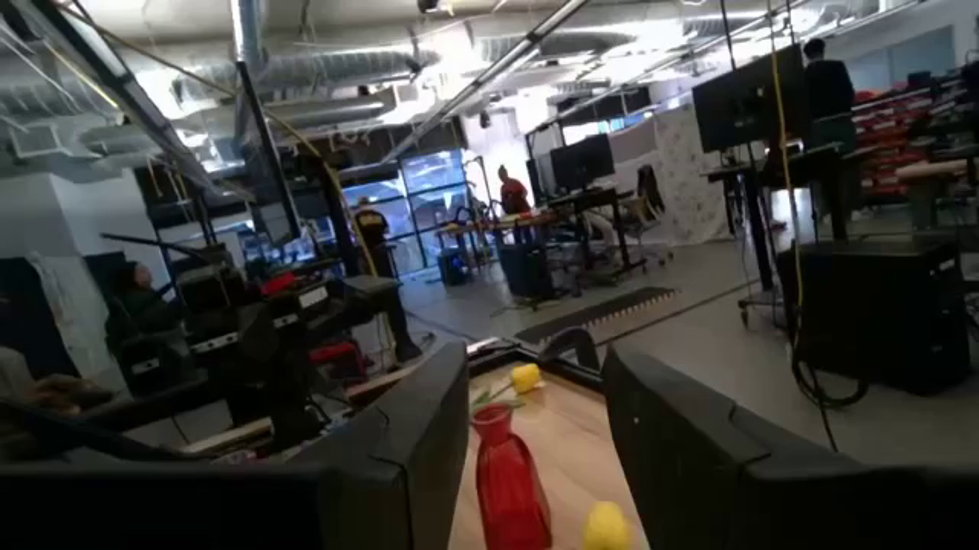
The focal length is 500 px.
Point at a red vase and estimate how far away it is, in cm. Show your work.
Position in the image: (514, 511)
Edges: (477, 482), (538, 473)
Apparent size = √((538 - 477)² + (482 - 473)²) = 62 px
Real size ≈ 4.7 cm
Distance = focal length · real size / apparent size = 500 · 4.7 / 62 = 37.9 cm
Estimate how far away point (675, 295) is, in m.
3.882
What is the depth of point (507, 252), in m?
4.953
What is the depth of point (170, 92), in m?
3.783
